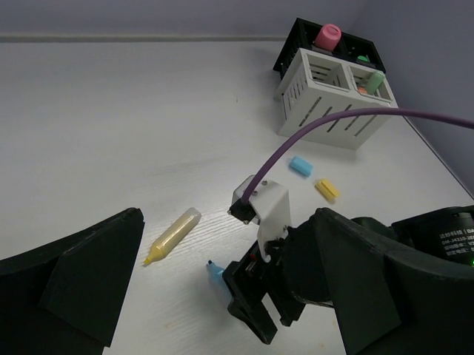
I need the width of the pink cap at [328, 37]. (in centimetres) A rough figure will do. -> About 4 centimetres, judging by the image.
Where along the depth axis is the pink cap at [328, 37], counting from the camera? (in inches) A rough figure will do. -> Roughly 22 inches.
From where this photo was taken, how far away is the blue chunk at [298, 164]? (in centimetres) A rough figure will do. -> 53 centimetres, roughly.
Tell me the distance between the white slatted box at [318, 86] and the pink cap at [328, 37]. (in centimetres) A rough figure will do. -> It comes to 14 centimetres.
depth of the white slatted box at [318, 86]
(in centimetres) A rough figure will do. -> Estimated at 48 centimetres.
